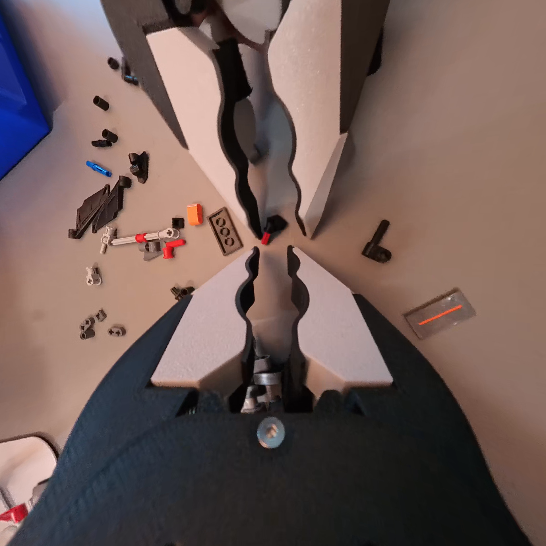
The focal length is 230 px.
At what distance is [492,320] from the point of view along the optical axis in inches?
5.02

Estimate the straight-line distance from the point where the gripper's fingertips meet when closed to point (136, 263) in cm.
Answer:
12.2

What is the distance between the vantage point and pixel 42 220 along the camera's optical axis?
0.220m

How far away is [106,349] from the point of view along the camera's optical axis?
205mm

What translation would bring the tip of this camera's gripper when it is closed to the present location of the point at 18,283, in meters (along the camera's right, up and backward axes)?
(-0.258, -0.027, -0.081)

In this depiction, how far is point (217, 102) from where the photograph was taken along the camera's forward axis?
0.095 metres

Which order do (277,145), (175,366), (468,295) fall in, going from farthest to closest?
(277,145)
(468,295)
(175,366)

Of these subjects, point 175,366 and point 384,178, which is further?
point 384,178

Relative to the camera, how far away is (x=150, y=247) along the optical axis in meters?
0.179

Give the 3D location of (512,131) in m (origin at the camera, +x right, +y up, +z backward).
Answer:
(0.127, 0.075, -0.122)

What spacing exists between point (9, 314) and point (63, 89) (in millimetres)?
227

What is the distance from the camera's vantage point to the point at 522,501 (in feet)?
0.416

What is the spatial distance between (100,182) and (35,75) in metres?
0.129

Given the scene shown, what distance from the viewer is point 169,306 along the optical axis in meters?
0.185

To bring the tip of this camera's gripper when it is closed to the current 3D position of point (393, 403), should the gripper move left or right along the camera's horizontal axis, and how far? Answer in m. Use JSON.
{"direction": "right", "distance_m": 0.030}

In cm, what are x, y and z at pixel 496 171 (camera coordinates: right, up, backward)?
(12.1, 5.5, -12.4)

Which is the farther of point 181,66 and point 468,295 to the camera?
point 468,295

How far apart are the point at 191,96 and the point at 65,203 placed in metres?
0.195

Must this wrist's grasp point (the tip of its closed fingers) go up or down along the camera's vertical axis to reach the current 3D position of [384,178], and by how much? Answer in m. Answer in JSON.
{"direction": "up", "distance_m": 0.042}

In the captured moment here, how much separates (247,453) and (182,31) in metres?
0.131

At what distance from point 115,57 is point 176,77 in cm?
16.6

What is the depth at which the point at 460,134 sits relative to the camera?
12.8cm

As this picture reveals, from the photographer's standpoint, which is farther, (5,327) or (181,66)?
(5,327)

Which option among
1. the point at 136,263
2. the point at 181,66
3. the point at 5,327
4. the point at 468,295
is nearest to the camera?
the point at 181,66

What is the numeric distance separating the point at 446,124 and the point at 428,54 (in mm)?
41

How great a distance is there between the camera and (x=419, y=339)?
0.452 feet

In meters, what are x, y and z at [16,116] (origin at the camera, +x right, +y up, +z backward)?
(-0.207, 0.126, -0.184)
